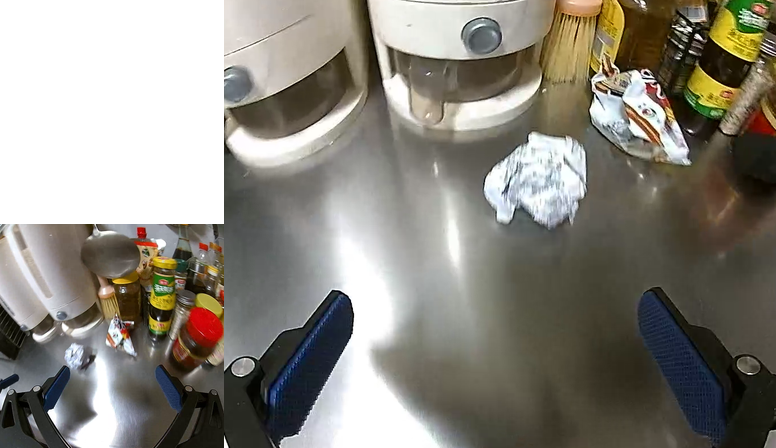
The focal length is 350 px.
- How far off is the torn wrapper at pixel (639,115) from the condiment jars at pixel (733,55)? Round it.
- 4 inches
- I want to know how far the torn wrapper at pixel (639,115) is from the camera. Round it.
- 10 inches
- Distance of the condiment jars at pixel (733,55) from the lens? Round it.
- 9 inches
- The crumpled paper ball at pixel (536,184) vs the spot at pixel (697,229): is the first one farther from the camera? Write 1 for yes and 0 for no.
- 0
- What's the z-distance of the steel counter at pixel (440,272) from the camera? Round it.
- 9 inches
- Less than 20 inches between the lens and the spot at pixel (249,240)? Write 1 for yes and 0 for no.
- 1
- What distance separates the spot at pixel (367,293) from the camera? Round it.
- 8 inches
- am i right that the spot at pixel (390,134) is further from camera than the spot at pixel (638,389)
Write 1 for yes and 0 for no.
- 1
